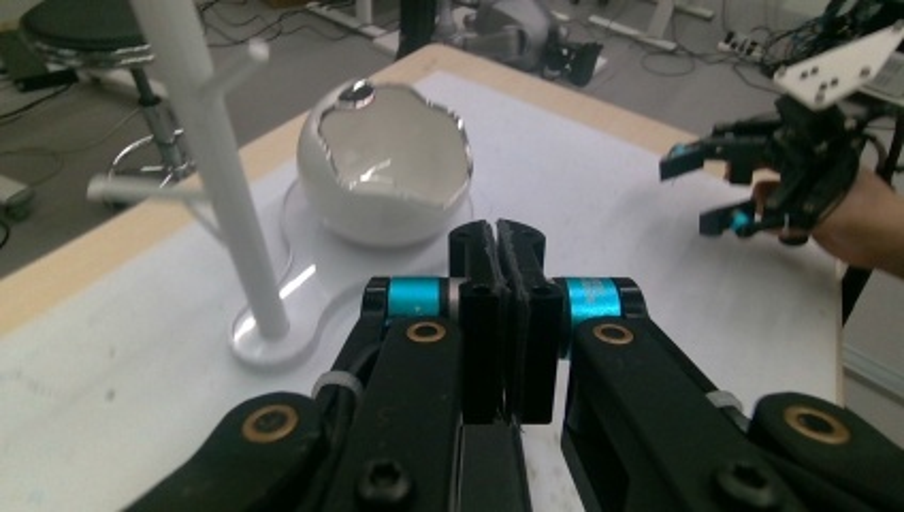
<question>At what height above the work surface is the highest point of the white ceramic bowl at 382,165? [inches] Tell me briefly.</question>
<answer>Its top is 4.7 in up.</answer>
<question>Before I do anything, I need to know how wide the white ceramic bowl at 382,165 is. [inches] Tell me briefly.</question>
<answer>Around 5.1 in across.</answer>
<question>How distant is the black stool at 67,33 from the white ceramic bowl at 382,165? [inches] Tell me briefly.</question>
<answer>About 33.6 in, straight-line.</answer>
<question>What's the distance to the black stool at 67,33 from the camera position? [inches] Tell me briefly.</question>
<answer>The black stool at 67,33 sits about 33.2 in away.</answer>
